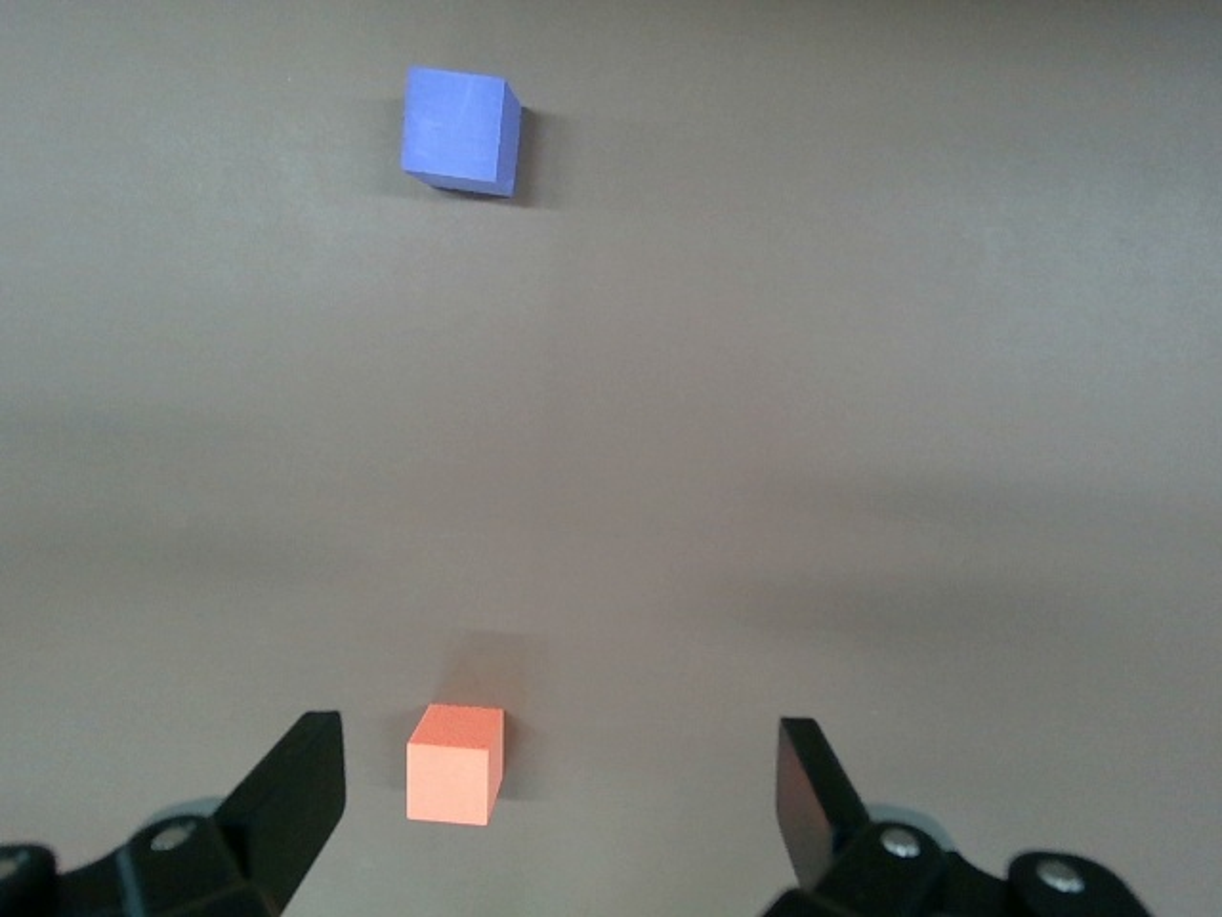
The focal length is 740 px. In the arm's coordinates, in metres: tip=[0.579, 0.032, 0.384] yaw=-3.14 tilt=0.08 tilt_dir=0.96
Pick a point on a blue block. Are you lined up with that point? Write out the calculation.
Blue block: pixel (461, 115)
Spot straight below the gripper: (618, 450)
Gap right in the picture ≈ -0.089 m
Gap up in the picture ≈ 0.214 m
Picture right, in the arm's axes = (cos(yaw), sin(yaw)) = (cos(-3.14), sin(-3.14)) = (-1.000, -0.002)
Picture up, in the arm's axes = (-sin(yaw), cos(yaw)) = (0.002, -1.000)
Move = gap right × picture right + gap up × picture up = -0.089 × (-1.000, -0.002) + 0.214 × (0.002, -1.000) = (0.089, -0.214) m
Target = tip + move = (0.579, 0.032) + (0.089, -0.214) = (0.668, -0.182) m
Distance to move = √(0.089² + (-0.214)²) = 0.232 m
Lined up (within 0.02 m)? 0.232 ≥ 0.02, so no
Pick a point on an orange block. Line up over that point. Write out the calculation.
Orange block: pixel (455, 746)
Spot straight below the gripper: (618, 450)
Gap right in the picture ≈ -0.120 m
Gap up in the picture ≈ -0.211 m
Picture right, in the arm's axes = (cos(yaw), sin(yaw)) = (cos(-3.14), sin(-3.14)) = (-1.000, -0.002)
Picture up, in the arm's axes = (-sin(yaw), cos(yaw)) = (0.002, -1.000)
Move = gap right × picture right + gap up × picture up = -0.120 × (-1.000, -0.002) + (-0.211) × (0.002, -1.000) = (0.120, 0.211) m
Target = tip + move = (0.579, 0.032) + (0.120, 0.211) = (0.699, 0.243) m
Distance to move = √(0.120² + 0.211²) = 0.243 m
Already lined up (within 0.02 m)? 0.243 ≥ 0.02, so no
